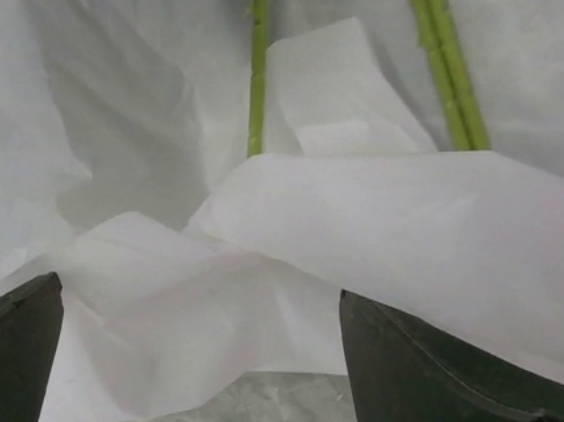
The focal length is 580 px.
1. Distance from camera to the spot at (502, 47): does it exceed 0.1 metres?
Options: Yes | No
Yes
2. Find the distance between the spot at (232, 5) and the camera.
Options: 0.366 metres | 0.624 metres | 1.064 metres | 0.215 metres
0.215 metres
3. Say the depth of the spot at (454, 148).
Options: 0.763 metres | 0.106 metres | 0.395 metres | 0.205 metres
0.205 metres
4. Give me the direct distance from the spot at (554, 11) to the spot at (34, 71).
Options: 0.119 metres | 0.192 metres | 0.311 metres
0.192 metres
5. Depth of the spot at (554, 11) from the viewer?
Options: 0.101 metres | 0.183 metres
0.183 metres
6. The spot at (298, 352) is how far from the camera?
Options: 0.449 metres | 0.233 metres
0.233 metres
